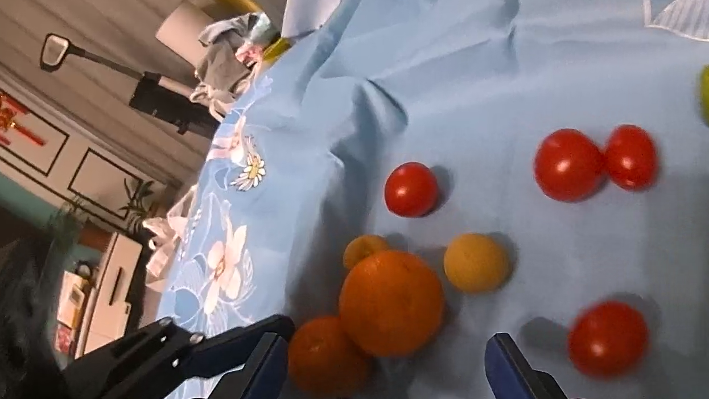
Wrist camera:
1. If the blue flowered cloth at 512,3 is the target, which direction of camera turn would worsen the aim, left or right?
left
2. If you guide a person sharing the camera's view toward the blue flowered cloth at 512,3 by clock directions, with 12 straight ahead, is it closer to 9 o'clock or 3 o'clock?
3 o'clock
